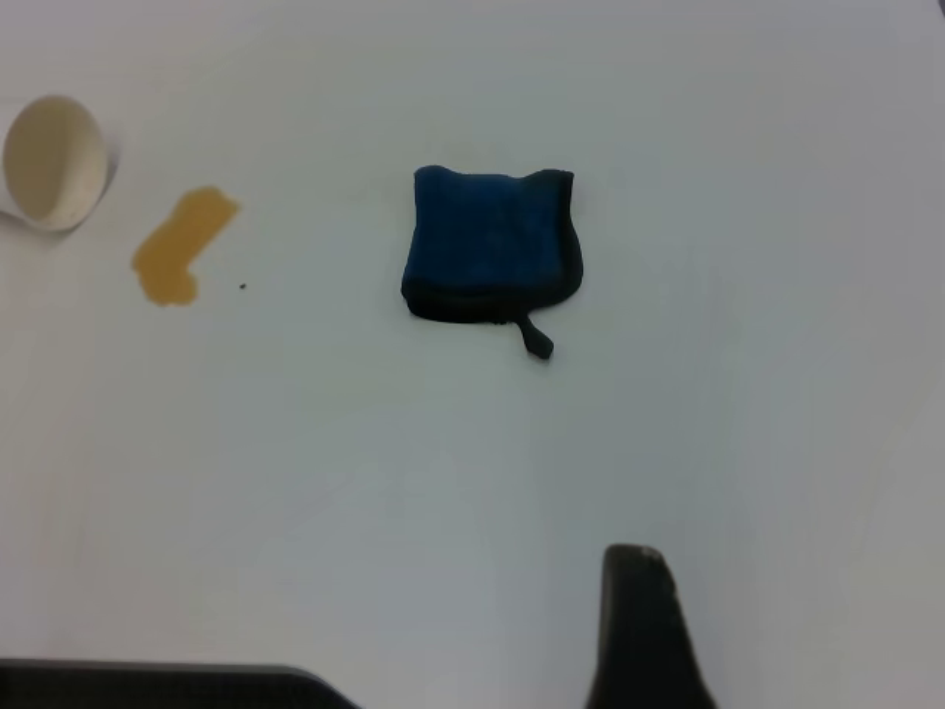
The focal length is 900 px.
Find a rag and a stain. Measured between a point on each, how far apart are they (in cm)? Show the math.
Rag: pixel (489, 244), depth ≈ 59.2 cm
Stain: pixel (182, 247), depth ≈ 61.6 cm
Difference in the image plane ≈ 20.9 cm
Depth difference = 61.6 - 59.2 = 2.4 cm
Total distance = √(difference in the image plane² + depth difference²) = √(20.9² + 2.4²) = 21.0 cm
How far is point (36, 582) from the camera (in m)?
0.489
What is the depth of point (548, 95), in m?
0.684
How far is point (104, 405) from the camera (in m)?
0.549
